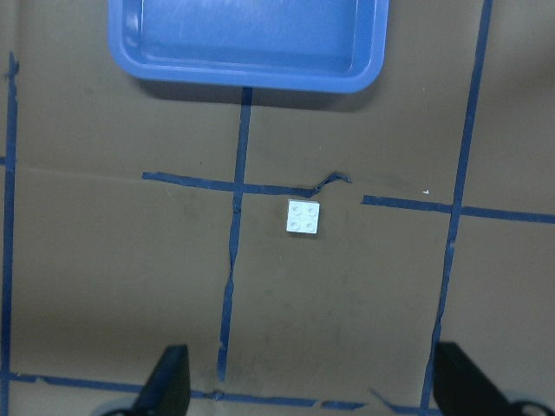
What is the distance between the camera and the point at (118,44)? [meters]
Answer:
0.380 meters
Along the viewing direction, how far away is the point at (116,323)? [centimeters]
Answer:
44.0 centimeters
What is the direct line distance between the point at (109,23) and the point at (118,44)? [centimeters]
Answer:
2.1 centimeters
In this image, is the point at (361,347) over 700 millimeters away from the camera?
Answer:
no
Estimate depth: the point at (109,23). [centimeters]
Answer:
37.8 centimeters
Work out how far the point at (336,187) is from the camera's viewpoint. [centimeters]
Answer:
43.2 centimeters
